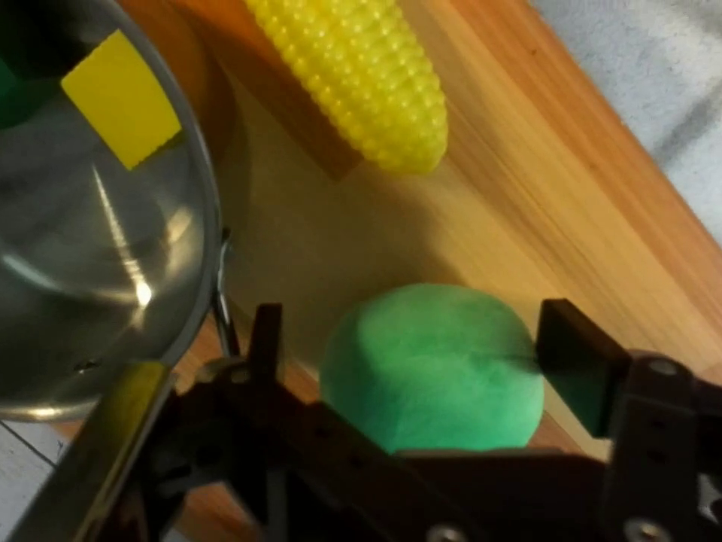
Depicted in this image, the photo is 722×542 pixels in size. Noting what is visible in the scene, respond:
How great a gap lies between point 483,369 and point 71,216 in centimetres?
15.1

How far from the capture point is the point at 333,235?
190mm

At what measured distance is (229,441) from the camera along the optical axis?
113 mm

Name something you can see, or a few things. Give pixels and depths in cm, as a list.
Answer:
- pea plush (429,368): 15.2 cm
- steel pot (42,233): 19.5 cm

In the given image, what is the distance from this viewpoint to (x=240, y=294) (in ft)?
0.66

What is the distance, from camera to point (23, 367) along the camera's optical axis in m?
0.17

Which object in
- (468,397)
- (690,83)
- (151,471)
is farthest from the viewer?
(690,83)

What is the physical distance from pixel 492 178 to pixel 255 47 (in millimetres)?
84

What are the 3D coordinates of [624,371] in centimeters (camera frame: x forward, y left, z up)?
(13.0, -6.0, -2.3)

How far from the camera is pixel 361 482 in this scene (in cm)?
8.0

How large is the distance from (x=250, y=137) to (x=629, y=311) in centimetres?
13.8

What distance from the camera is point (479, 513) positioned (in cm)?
8.3

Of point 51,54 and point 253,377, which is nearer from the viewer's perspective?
point 253,377

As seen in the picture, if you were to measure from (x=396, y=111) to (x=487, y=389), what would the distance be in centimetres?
7.8

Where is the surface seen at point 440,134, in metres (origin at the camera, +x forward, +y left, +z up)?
(0.151, -0.021, 0.037)

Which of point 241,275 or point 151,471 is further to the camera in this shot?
point 241,275

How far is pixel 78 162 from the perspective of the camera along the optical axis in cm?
18.7

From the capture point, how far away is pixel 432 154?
152 mm
